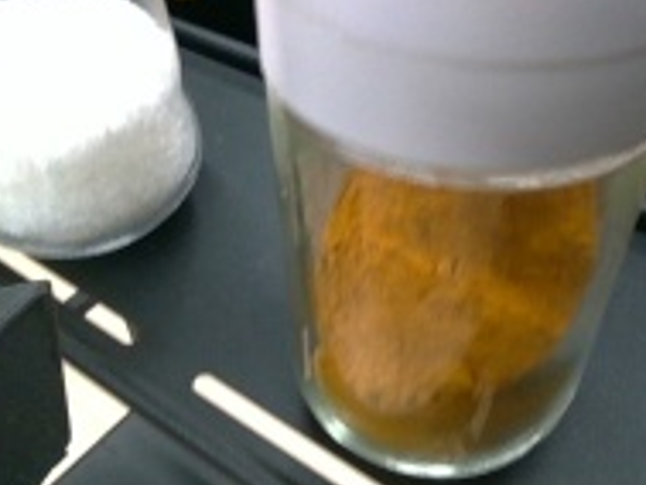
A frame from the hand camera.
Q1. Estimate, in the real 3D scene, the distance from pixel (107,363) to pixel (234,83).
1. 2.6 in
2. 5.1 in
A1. 2

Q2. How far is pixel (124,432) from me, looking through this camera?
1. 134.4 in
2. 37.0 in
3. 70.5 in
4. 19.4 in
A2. 4

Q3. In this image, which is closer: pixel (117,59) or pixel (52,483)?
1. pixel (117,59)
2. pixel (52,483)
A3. 1

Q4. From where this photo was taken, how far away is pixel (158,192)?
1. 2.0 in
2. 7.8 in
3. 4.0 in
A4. 2

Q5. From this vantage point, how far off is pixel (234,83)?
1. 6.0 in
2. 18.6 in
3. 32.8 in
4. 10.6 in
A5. 4

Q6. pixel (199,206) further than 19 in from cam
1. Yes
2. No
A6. 2

